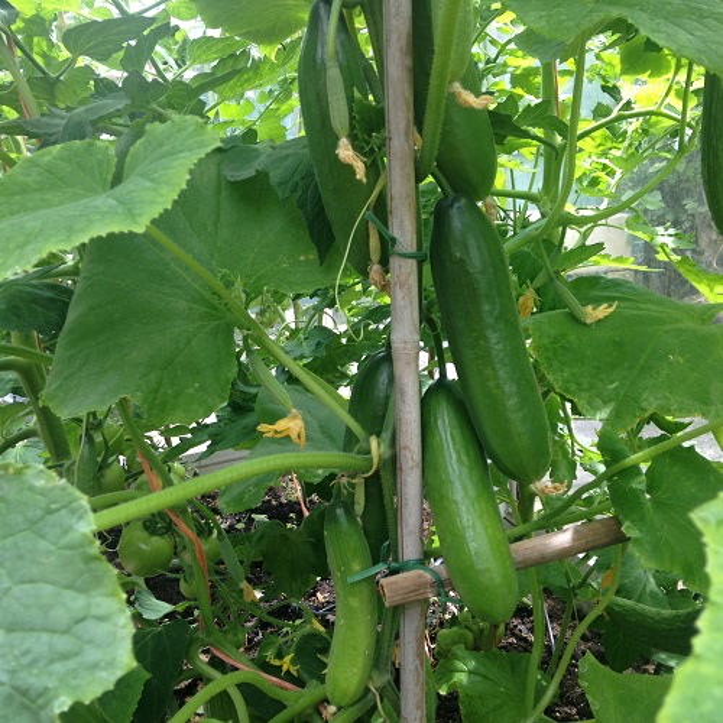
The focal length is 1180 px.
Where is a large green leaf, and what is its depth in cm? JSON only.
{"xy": [174, 305], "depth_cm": 73.6}
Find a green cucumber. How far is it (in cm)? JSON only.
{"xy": [488, 340], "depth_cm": 68.4}
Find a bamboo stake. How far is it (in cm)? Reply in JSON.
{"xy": [521, 555], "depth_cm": 68.8}
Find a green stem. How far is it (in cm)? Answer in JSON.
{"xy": [229, 479], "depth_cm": 59.5}
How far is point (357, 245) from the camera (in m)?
0.691
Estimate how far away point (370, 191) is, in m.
0.676
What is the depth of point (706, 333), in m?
0.739
